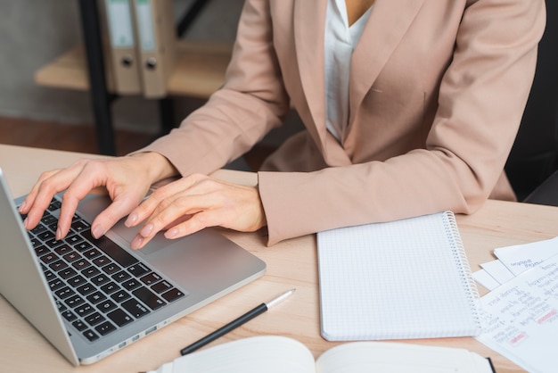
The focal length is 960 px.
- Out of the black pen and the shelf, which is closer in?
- the black pen
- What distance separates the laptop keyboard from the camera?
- 38.4 inches
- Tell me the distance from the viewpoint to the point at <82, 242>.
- 41.1 inches
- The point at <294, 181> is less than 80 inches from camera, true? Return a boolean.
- true
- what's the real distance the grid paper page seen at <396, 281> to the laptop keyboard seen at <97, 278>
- 11.9 inches
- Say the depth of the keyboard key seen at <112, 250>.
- 40.5 inches
